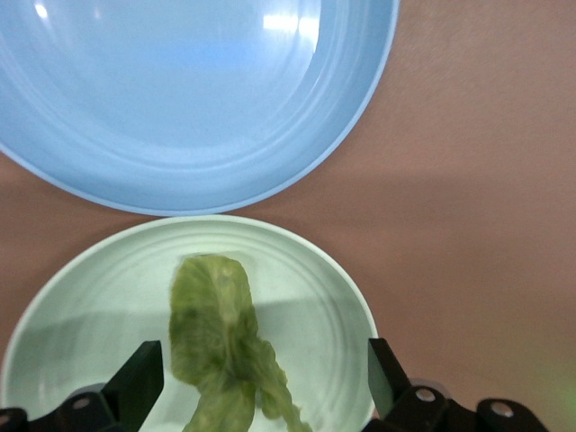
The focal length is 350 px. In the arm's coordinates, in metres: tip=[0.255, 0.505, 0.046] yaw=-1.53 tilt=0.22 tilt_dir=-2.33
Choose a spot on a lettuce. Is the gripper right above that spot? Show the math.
Lettuce: pixel (221, 346)
Going straight down, the gripper lands at: (259, 296)
Gap right in the picture ≈ -0.023 m
Gap up in the picture ≈ -0.013 m
Picture right, in the arm's axes = (cos(yaw), sin(yaw)) = (cos(-1.53), sin(-1.53)) = (0.041, -0.999)
Picture up, in the arm's axes = (-sin(yaw), cos(yaw)) = (0.999, 0.041)
Move = gap right × picture right + gap up × picture up = -0.023 × (0.041, -0.999) + (-0.013) × (0.999, 0.041) = (-0.014, 0.022) m
Goal = tip + move = (0.255, 0.505) + (-0.014, 0.022) = (0.241, 0.527) m
Length of the move = √((-0.014)² + 0.022²) = 0.026 m
Lined up (within 0.02 m)? 0.026 ≥ 0.02, so no
